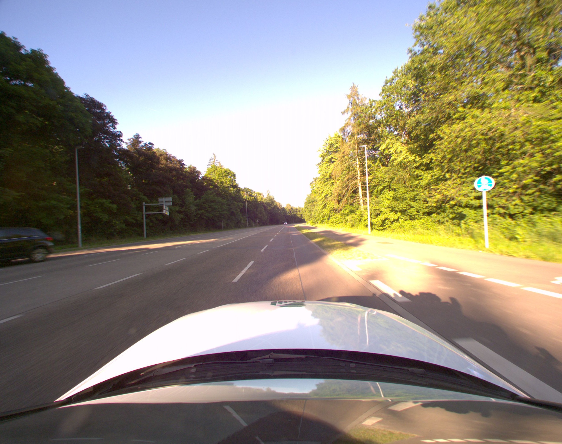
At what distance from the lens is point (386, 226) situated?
64.0 feet

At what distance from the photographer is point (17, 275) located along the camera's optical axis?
22.5 feet

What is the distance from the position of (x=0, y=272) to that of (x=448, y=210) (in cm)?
2124

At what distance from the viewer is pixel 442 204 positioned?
15670 millimetres

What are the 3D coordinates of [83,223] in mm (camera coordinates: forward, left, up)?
(20151, 19289, -245)

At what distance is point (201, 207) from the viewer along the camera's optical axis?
142ft

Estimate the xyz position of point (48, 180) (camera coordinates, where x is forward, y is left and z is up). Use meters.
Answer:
(15.80, 17.74, 3.00)

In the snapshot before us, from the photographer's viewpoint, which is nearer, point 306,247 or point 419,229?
point 306,247

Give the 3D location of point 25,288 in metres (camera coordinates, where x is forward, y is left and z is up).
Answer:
(5.28, 6.52, -1.67)

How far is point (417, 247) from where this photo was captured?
414 inches

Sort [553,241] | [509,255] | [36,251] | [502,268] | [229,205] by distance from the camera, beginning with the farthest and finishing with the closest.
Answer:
[229,205] > [36,251] > [553,241] > [509,255] > [502,268]

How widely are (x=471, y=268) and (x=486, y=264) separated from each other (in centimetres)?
88

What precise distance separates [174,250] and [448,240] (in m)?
15.1

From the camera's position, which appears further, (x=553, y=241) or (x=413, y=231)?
(x=413, y=231)

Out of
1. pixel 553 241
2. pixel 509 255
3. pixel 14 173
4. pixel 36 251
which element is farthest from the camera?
pixel 14 173

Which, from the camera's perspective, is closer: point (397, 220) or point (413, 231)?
point (413, 231)

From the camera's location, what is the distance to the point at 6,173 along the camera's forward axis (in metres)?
13.9

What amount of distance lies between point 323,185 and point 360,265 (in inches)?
1498

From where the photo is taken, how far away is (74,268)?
780 centimetres

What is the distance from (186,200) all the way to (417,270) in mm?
38357

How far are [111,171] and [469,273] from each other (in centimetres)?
2912

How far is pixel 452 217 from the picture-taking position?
13169mm

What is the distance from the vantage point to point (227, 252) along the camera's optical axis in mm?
11220
